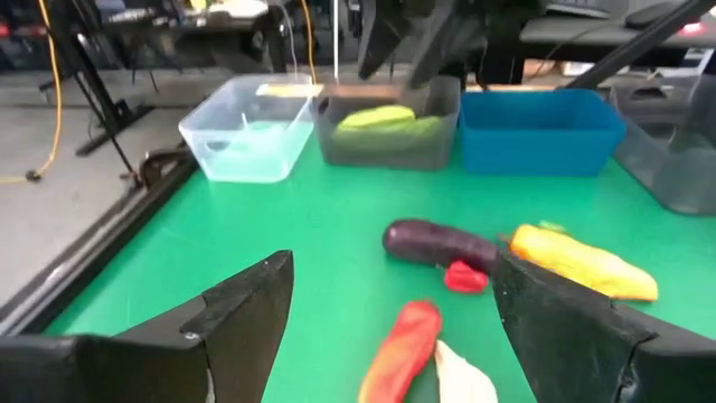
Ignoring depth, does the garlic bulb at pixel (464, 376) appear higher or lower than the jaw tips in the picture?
lower
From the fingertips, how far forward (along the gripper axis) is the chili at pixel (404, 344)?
0.117 m
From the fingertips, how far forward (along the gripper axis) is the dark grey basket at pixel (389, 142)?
0.383 m
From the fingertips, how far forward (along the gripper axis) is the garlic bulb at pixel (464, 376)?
0.093 m
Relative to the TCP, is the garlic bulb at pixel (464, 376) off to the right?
yes
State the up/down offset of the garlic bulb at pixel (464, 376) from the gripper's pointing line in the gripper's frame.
down: 0.137 m
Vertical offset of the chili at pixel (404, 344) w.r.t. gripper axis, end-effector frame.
down: 0.130 m
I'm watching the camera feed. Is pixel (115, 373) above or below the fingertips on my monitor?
below
